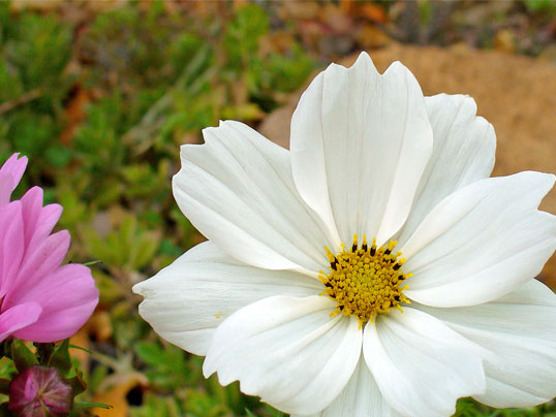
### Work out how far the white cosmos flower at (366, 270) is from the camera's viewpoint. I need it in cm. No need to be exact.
19 centimeters

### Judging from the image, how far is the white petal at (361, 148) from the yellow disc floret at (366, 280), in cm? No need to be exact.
2 centimeters

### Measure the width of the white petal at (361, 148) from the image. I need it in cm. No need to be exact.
2 centimeters

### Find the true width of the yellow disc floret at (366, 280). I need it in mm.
15 millimeters

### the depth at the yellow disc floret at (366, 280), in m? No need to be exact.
0.19 meters

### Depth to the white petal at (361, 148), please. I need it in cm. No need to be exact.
19 centimeters

